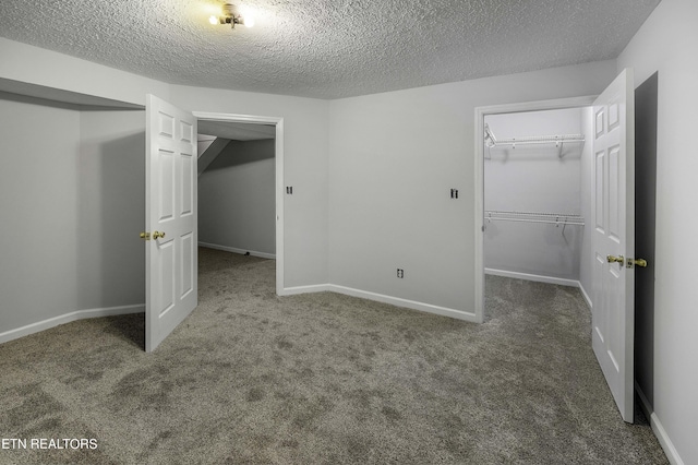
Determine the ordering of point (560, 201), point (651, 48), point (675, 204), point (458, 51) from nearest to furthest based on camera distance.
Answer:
point (675, 204), point (651, 48), point (458, 51), point (560, 201)

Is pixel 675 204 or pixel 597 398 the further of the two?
pixel 597 398

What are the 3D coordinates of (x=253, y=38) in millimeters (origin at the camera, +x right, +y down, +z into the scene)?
(-649, -1317, 2439)

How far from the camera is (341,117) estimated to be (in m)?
4.06

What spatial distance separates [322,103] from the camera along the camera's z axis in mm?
4090

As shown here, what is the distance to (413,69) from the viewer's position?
3035 mm

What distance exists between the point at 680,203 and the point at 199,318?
11.5 feet

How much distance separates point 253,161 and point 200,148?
1.46m

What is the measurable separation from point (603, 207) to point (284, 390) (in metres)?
2.34

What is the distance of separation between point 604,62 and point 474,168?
121cm

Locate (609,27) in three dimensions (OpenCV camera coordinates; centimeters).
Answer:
(161, -127, 222)

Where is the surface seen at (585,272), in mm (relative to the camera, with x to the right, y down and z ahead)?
(2700, 455, 4102)

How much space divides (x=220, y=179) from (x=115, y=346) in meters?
4.95

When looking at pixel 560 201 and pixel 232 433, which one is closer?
pixel 232 433

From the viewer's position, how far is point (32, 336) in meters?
2.96

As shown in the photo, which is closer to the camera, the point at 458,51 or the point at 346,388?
the point at 346,388

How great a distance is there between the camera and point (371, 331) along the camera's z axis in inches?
122

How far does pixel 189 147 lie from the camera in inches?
131

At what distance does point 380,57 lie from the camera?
2777 mm

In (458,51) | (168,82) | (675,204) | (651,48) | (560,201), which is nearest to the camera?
(675,204)

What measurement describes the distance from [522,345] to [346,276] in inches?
78.5

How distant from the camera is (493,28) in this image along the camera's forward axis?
226 centimetres

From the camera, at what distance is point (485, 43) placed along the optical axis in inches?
97.3
